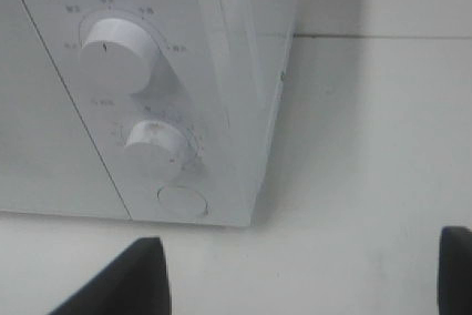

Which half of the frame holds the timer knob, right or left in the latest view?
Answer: left
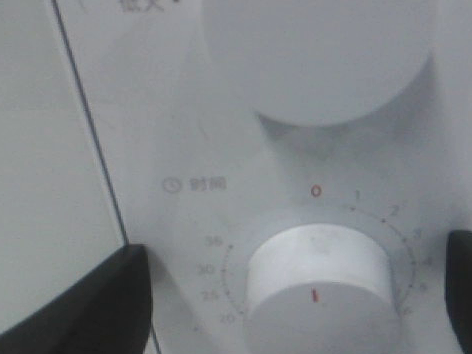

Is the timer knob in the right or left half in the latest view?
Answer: right
